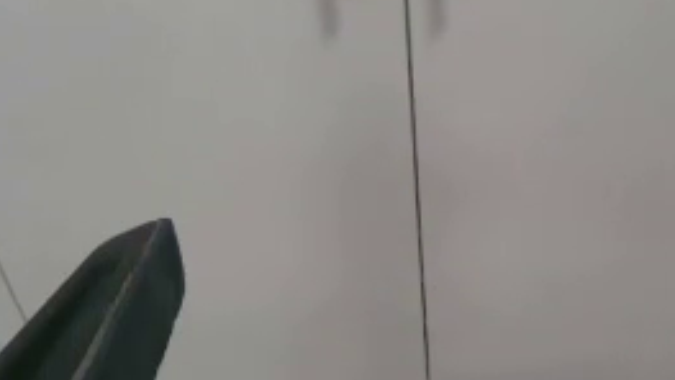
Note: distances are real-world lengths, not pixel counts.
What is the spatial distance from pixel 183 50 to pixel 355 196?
0.640ft

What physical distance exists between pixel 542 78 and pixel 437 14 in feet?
0.336

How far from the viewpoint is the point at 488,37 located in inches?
26.06

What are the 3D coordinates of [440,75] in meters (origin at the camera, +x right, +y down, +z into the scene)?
(0.085, -0.092, 0.687)

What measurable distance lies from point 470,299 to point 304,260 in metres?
0.174

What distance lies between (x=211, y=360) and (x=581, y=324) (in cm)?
41.0

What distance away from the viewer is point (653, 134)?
0.698 meters

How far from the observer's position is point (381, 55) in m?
0.684

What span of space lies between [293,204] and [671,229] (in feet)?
1.169

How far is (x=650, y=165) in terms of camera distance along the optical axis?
0.718 meters

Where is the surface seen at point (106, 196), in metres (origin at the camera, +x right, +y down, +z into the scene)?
(-0.212, 0.008, 0.808)

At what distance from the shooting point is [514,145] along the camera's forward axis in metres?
0.721

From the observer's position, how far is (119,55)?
71.5cm

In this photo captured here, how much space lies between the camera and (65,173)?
797mm

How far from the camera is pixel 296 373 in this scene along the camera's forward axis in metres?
0.938

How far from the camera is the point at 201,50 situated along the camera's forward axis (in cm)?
70.2

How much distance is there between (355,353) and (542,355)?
206 millimetres

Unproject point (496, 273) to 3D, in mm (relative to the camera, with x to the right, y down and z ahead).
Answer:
(158, 82, 814)
